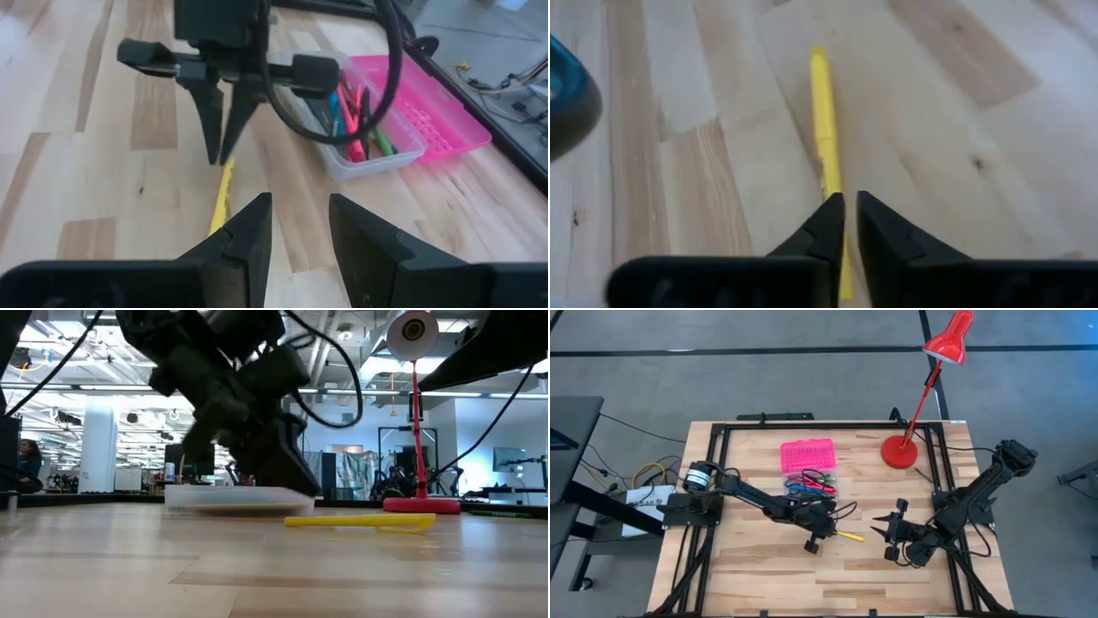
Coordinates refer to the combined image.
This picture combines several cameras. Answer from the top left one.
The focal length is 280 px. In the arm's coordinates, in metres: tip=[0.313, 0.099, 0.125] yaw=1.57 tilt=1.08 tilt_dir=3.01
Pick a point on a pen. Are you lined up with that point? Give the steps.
Pen: at (221, 192)
Where the gripper would land if lowered straight down: (242, 297)
Error right in the picture ≈ -0.027 m
Error up in the picture ≈ 0.091 m
Picture right, in the arm's axes = (cos(yaw), sin(yaw)) = (cos(1.57), sin(1.57)) = (0.001, 1.000)
Picture up, in the arm's axes = (-sin(yaw), cos(yaw)) = (-1.000, 0.001)
Move = error right × picture right + error up × picture up = -0.027 × (0.001, 1.000) + 0.091 × (-1.000, 0.001) = (-0.091, -0.027) m
Goal = tip + move = (0.313, 0.099) + (-0.091, -0.027) = (0.222, 0.072) m
Distance to move = √((-0.091)² + (-0.027)²) = 0.095 m
Lined up (within 0.02 m)? 0.095 ≥ 0.02, so no
